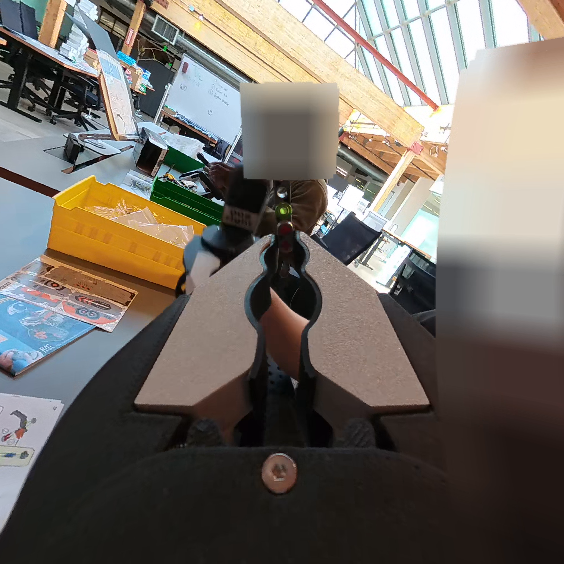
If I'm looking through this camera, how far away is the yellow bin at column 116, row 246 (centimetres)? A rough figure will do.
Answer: The camera is 58 cm from the yellow bin at column 116, row 246.
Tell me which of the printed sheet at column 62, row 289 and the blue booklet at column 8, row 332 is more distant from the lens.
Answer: The more distant is the printed sheet.
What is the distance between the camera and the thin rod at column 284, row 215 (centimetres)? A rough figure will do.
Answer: The thin rod at column 284, row 215 sits about 13 cm away.
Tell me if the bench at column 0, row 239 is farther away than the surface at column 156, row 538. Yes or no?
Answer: yes
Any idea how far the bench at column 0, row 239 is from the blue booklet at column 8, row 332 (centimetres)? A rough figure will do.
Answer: Straight line: 23 cm.
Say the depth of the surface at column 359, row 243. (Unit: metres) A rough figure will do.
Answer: The depth is 1.42 m.
